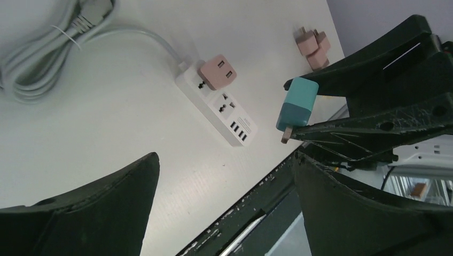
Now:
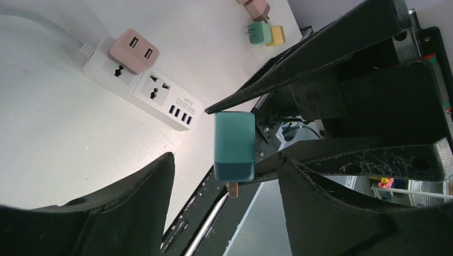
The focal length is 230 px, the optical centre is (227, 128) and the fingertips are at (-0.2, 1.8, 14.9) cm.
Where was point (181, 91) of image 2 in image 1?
[243, 112]
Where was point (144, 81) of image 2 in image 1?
[217, 97]
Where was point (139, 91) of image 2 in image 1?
[212, 103]
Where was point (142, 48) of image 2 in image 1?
[225, 69]
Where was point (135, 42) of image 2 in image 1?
[222, 64]
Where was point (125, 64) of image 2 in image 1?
[208, 80]
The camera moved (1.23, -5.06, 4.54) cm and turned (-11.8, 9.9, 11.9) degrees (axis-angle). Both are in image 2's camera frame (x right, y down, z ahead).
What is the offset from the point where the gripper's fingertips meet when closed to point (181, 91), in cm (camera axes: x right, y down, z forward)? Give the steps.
Same point in image 1: (243, 112)
Lens distortion: small
Corrected for the turn = (243, 112) rotated by (11.8, -9.9, -11.9) degrees = (194, 64)
Disparity in y = 64 - 91 = -27 px
Pixels from centre = 64 - 128 = -64 px
Depth = (focal length × move down - pixels from centre × move ahead) / disparity = (230 × (-5.06) - (-64) × 4.54) / (-27) = (-1163.8 - (-290.56)) / (-27) = -873.24 / (-27) = 32.3 cm
Right of the camera = (x - centre x) × depth / focal length = (181 - 227) × 32.3 / 230 = -6.5 cm
Down from the camera = (y - centre y) × depth / focal length = (91 - 128) × 32.3 / 230 = -5.2 cm
From the fingertips = (right, down, depth) - fingertips = (-6.5, -5.2, 32.3) - (-0.2, 1.8, 14.9) = (-6.3, -7.0, 17.4) cm
Would the fingertips close on that exact spot? no
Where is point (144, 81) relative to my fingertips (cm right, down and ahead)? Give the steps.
Same point in image 1: (217, 97)
Lens distortion: small
Corrected for the turn = (217, 97) rotated by (11.8, -9.9, -11.9) degrees = (163, 53)
Disparity in y = 53 - 81 = -28 px
Pixels from centre = 53 - 128 = -75 px
Depth = (focal length × move down - pixels from centre × move ahead) / disparity = (230 × (-5.06) - (-75) × 4.54) / (-28) = (-1163.8 - (-340.5)) / (-28) = -823.3 / (-28) = 29.4 cm
Right of the camera = (x - centre x) × depth / focal length = (144 - 227) × 29.4 / 230 = -10.6 cm
Down from the camera = (y - centre y) × depth / focal length = (81 - 128) × 29.4 / 230 = -6.0 cm
From the fingertips = (right, down, depth) - fingertips = (-10.6, -6.0, 29.4) - (-0.2, 1.8, 14.9) = (-10.4, -7.8, 14.5) cm
Would the fingertips close on that exact spot? no
